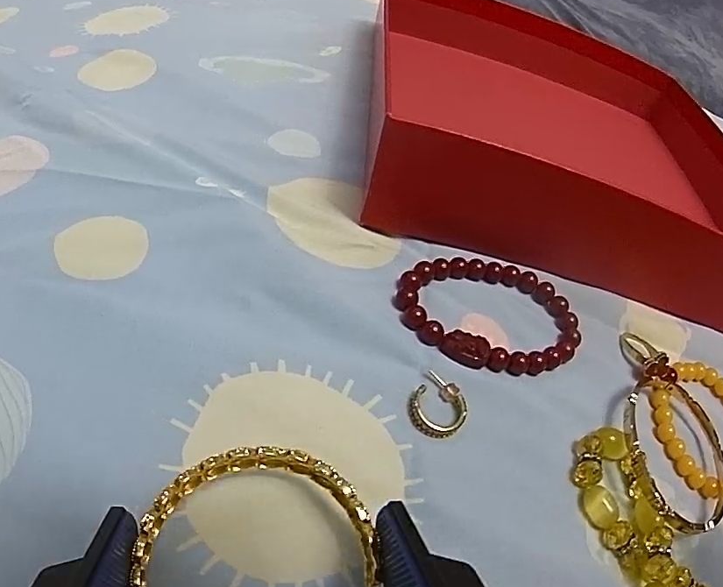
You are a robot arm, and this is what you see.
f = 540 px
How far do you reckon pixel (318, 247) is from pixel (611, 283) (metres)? Straight line: 0.124 metres.
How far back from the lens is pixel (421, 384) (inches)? 6.4 inches from the camera.
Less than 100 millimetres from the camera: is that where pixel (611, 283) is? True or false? False.
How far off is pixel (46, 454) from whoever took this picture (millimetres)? Its depth is about 119 millimetres.
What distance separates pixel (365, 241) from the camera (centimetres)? Around 20.0 centimetres.
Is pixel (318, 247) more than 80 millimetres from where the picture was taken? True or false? True.
